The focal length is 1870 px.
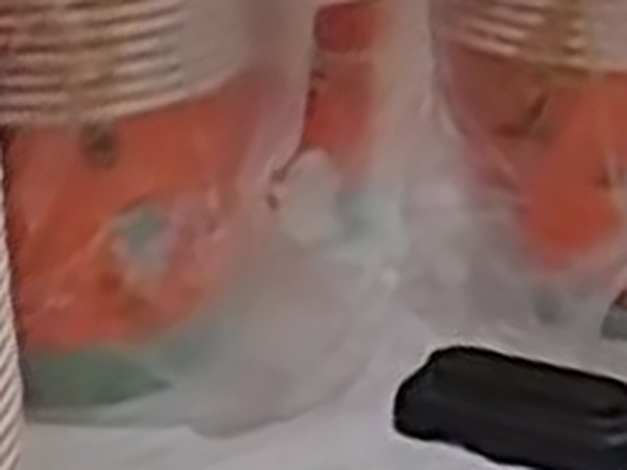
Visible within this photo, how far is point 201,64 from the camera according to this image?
72.0 centimetres

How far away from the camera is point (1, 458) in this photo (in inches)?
26.20

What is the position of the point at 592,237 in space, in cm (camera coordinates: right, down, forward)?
(11.6, 0.1, 77.7)

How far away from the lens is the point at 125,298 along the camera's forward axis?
0.75m

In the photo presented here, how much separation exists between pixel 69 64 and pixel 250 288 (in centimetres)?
11.7

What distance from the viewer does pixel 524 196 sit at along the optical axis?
785 mm

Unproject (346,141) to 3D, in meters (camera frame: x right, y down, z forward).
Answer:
(0.016, -0.045, 0.895)

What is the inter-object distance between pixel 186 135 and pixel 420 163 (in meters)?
0.15

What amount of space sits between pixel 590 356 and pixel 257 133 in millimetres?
185

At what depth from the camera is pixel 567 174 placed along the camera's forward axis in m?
0.77

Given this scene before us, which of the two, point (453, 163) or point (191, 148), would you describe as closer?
point (191, 148)

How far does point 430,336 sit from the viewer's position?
816 mm

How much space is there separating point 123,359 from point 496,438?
15.5cm

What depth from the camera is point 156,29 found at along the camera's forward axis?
0.71 m

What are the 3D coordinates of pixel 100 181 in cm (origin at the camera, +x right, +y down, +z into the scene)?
(-8.3, -2.1, 72.8)

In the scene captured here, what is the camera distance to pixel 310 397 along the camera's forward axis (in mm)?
806

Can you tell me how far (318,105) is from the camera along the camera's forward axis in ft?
2.88

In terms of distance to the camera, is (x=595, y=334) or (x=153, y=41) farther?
(x=595, y=334)

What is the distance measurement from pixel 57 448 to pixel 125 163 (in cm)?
11.8

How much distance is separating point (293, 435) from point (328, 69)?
0.650 ft
